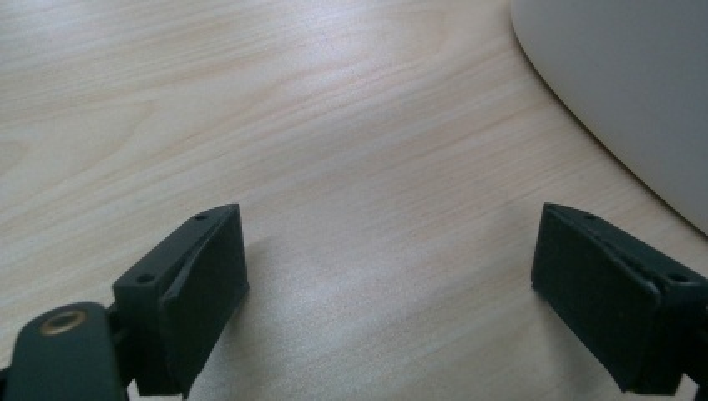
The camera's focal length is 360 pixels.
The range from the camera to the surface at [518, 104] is 13.9 cm.
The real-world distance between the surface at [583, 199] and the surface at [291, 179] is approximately 9.8 cm.
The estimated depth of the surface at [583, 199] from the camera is 12.0 cm.
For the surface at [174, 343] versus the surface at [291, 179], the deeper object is the surface at [291, 179].
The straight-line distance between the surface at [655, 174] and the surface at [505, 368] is 8.2 cm.
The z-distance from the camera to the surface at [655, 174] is 11.8 cm.
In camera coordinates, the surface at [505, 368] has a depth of 9.6 cm.
